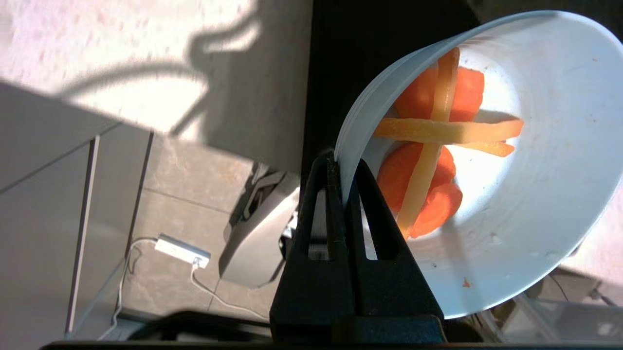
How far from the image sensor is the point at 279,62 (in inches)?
8.34

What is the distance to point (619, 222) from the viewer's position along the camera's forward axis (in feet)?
1.020

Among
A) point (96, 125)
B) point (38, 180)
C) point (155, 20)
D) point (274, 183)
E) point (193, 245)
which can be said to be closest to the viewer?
point (155, 20)

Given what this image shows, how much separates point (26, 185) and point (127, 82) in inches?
15.68

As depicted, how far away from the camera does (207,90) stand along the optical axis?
0.708ft

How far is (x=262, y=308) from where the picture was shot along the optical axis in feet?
4.673

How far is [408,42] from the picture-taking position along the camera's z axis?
209mm

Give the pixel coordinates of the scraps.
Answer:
(428, 146)

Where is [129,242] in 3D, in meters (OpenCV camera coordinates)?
(-0.690, 0.235, 1.188)

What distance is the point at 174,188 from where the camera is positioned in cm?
112.1

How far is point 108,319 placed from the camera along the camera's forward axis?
1272 mm

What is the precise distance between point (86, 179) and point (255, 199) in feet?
1.627

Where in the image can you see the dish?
[536,219]

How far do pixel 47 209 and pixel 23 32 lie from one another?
0.477 metres

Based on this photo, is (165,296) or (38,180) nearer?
(38,180)

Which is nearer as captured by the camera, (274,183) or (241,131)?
(241,131)

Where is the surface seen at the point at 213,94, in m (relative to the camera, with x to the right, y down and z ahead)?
(-0.068, -0.059, 0.217)

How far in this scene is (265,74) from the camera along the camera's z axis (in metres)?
0.214

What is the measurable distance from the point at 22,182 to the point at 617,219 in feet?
2.405
